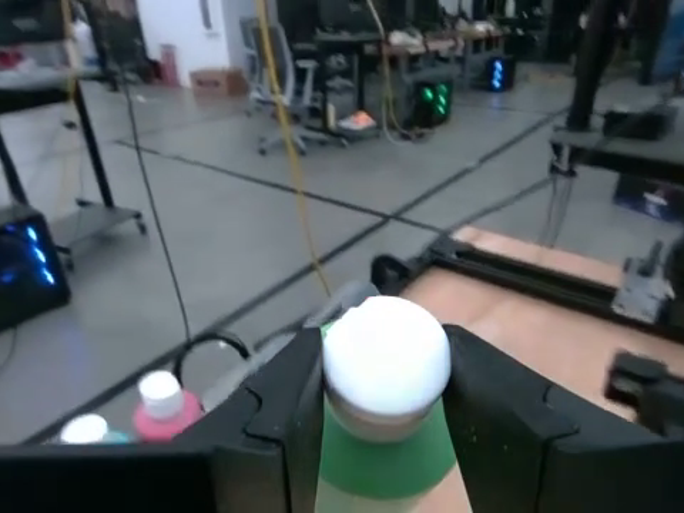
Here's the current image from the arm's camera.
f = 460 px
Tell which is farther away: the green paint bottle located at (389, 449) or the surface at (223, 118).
The surface at (223, 118).
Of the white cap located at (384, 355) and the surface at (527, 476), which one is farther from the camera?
The white cap located at (384, 355).
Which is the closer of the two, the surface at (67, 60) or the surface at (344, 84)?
The surface at (67, 60).
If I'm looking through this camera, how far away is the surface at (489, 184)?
~363 centimeters.
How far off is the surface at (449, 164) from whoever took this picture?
~407 centimeters.
